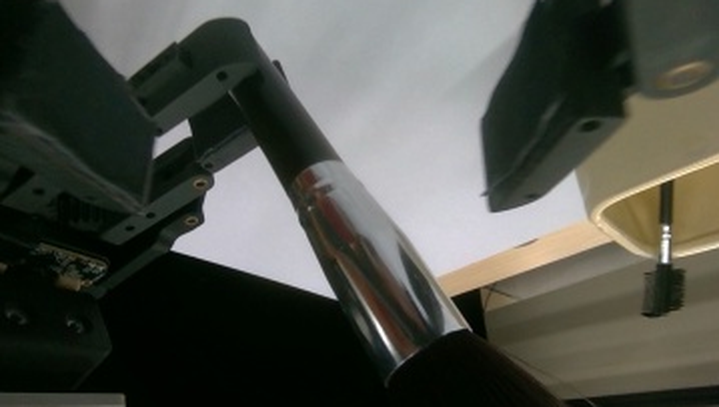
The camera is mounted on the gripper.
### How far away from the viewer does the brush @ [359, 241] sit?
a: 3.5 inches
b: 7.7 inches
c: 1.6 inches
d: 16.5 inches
a

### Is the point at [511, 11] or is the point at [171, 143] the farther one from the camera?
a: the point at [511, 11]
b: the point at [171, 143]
b

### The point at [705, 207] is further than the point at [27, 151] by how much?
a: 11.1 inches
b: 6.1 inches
b

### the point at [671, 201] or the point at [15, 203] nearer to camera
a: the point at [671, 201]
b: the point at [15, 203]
b

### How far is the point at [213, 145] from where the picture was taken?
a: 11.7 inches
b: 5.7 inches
b

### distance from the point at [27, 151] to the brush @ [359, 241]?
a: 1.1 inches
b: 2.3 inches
b

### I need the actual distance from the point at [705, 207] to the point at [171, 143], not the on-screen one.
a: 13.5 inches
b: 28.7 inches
a

